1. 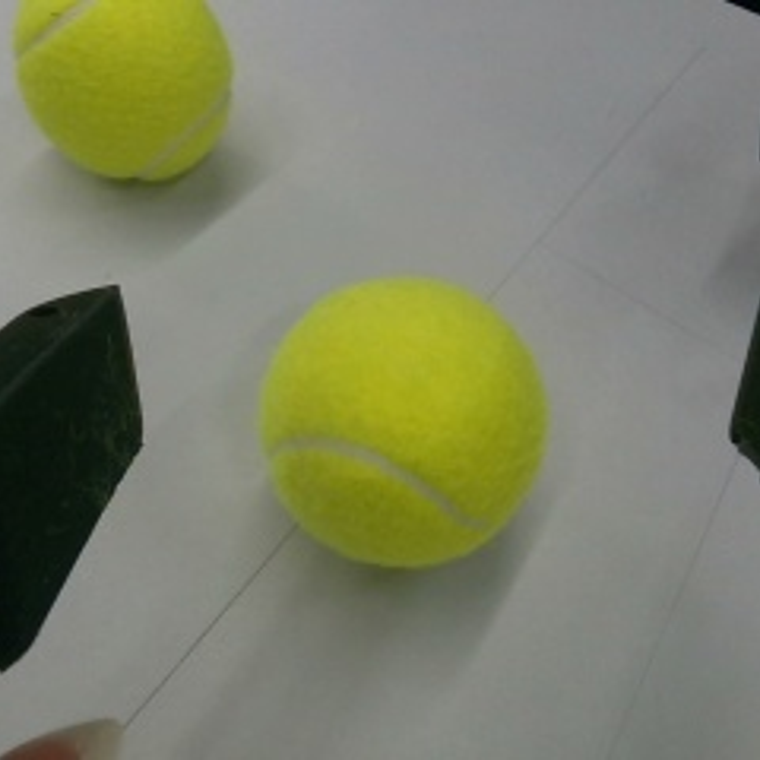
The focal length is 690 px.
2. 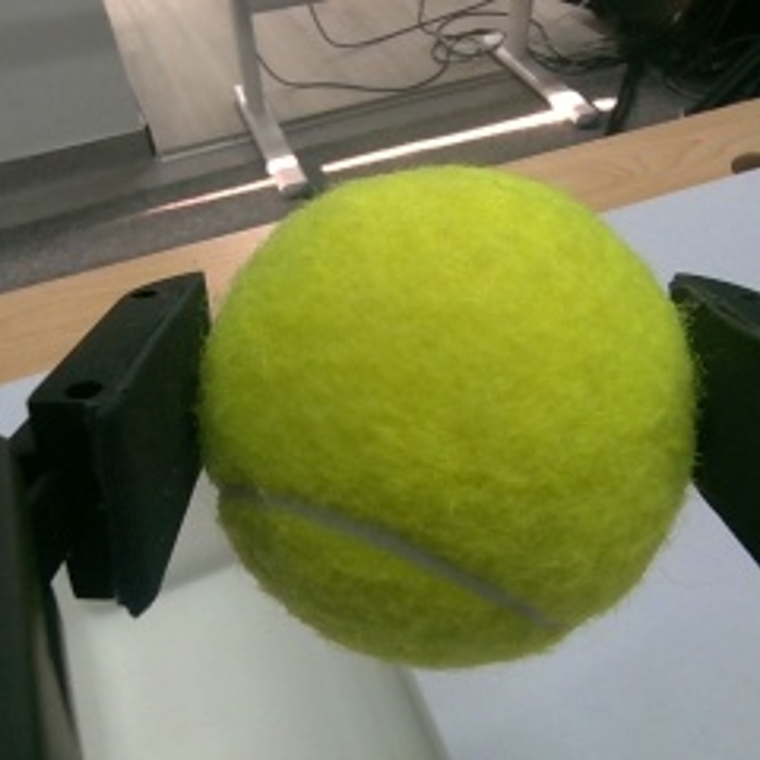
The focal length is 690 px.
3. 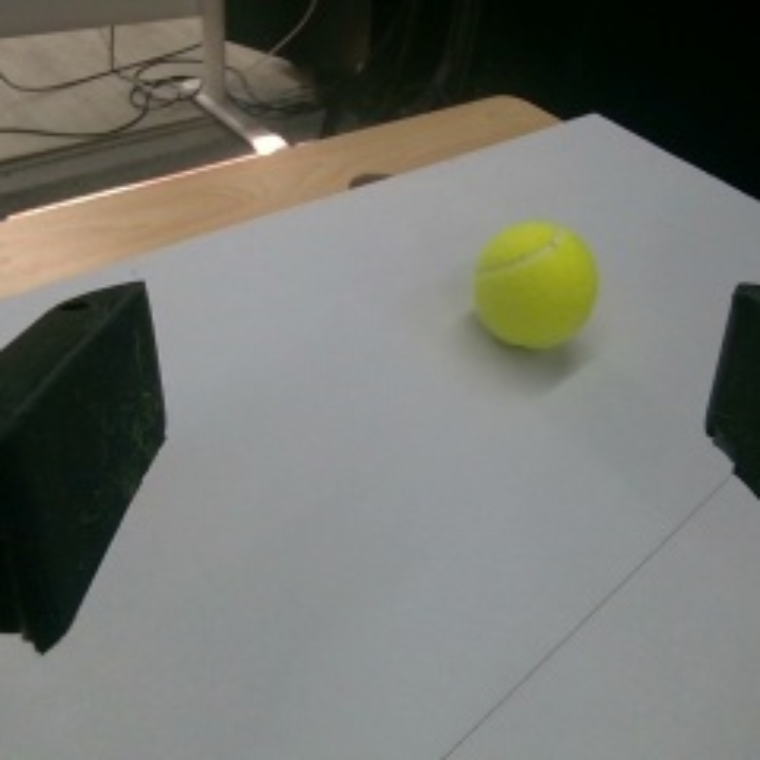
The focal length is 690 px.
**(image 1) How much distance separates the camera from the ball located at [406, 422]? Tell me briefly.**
About 130 mm from the camera.

